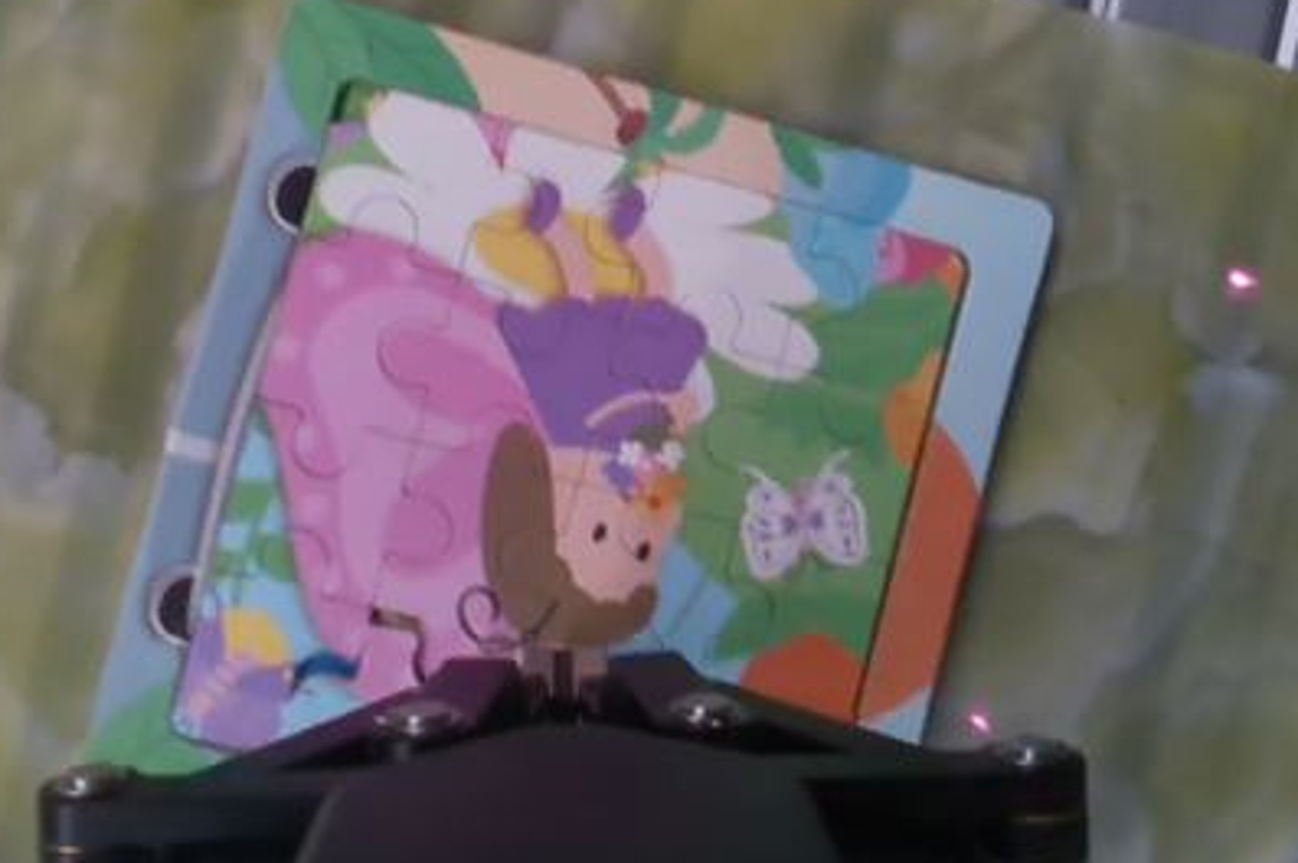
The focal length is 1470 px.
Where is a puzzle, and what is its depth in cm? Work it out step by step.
Pixel: (606, 357)
Endpoints: (194, 373), (954, 580)
Span in pixels = sqrt((954 - 194)^2 + (580 - 373)^2) = 788 px
Real span ≈ 14.8 cm
Depth = focal length * real span / span in pixels = 1470 * 14.8 / 788 = 27.6 cm
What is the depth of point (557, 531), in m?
0.275
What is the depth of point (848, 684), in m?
0.280
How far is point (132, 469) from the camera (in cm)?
27.3
